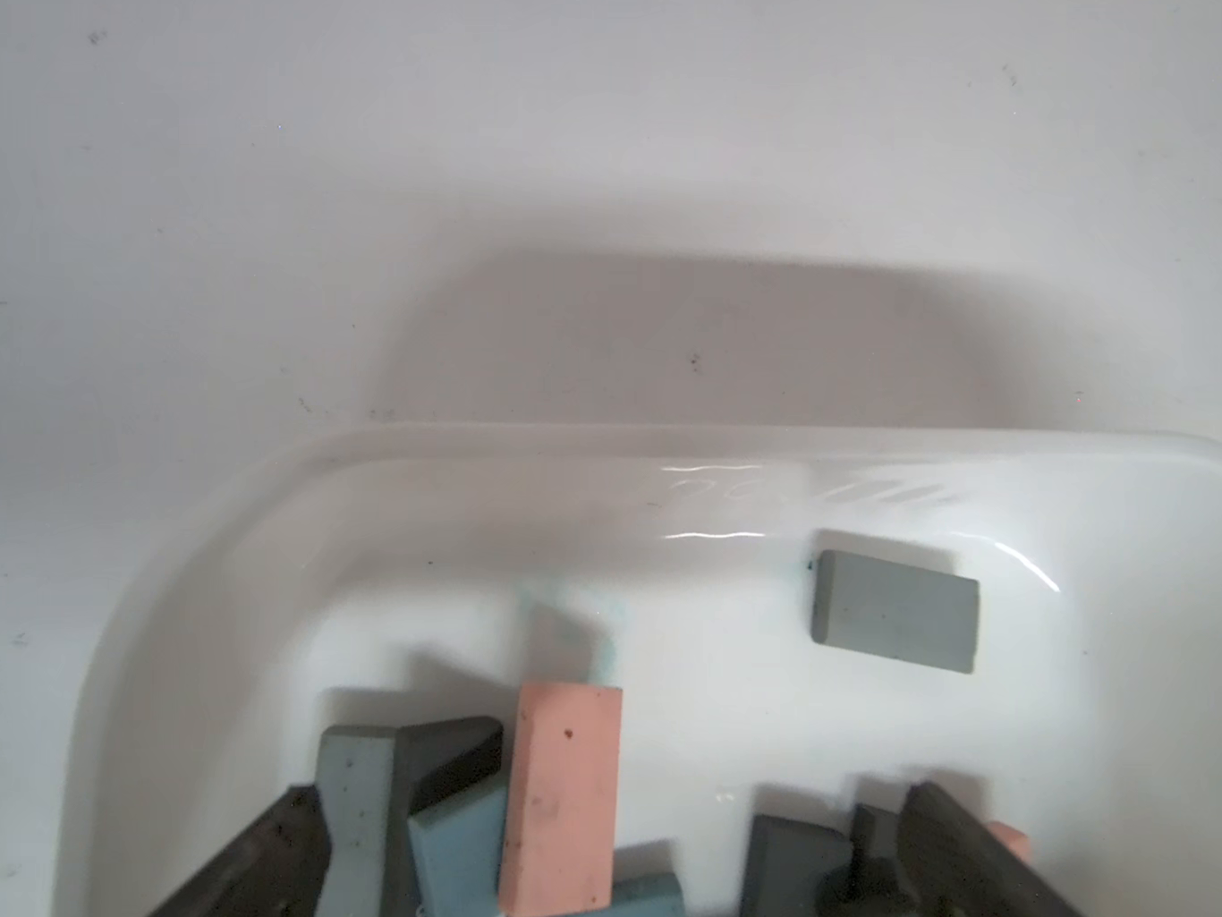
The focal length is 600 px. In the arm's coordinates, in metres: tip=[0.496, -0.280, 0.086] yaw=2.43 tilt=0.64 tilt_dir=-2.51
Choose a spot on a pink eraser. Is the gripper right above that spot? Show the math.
Pink eraser: at (561, 803)
Where the gripper would land: (573, 737)
Offset right in the picture ≈ -0.003 m
Offset up in the picture ≈ -0.013 m
Picture right, in the arm's axes = (cos(yaw), sin(yaw)) = (cos(2.43), sin(2.43)) = (-0.757, 0.653)
Picture up, in the arm's axes = (-sin(yaw), cos(yaw)) = (-0.653, -0.757)
Move = offset right * picture right + offset up * picture up = -0.003 * (-0.757, 0.653) + (-0.013) * (-0.653, -0.757) = (0.011, 0.008) m
Target = tip + move = (0.496, -0.280) + (0.011, 0.008) = (0.507, -0.272) m
Distance to move = sqrt(0.011^2 + 0.008^2) = 0.014 m
Lined up (within 0.02 m)? 0.014 < 0.02, so yes
